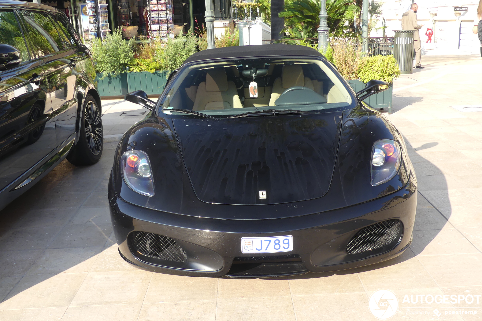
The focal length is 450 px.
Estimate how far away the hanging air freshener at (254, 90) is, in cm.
403.9
